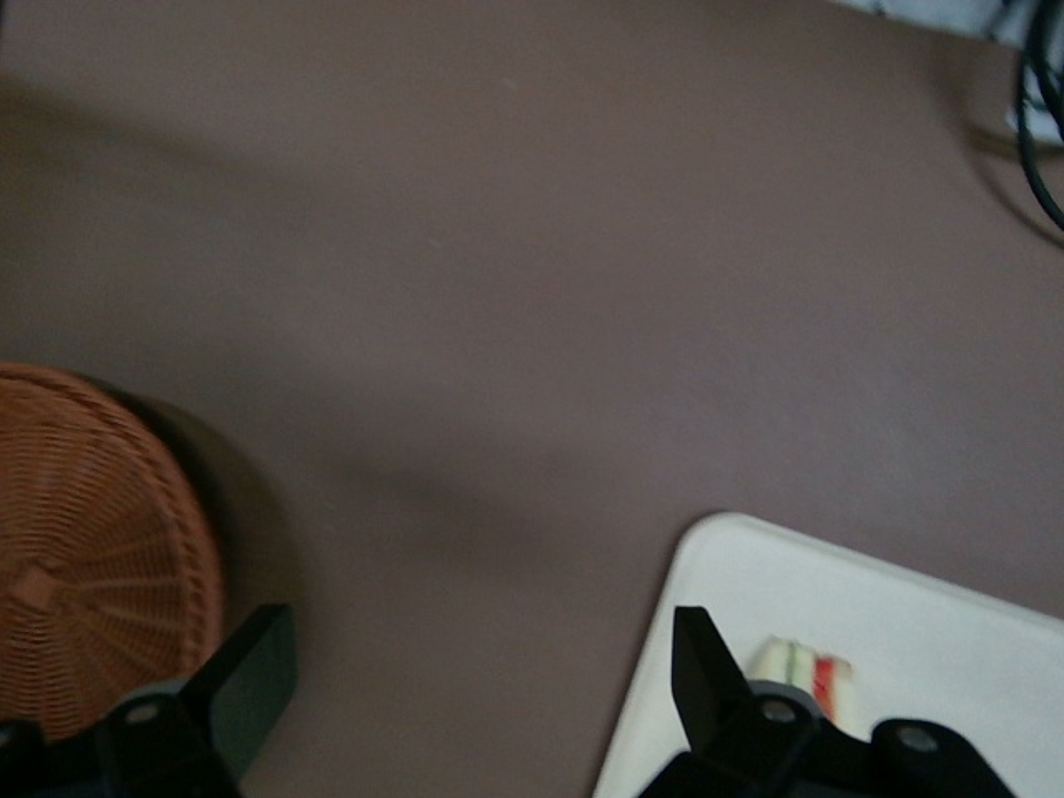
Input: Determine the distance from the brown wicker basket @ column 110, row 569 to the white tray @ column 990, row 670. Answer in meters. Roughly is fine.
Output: 0.55 metres
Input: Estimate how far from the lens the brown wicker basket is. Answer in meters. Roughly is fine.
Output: 0.42 metres
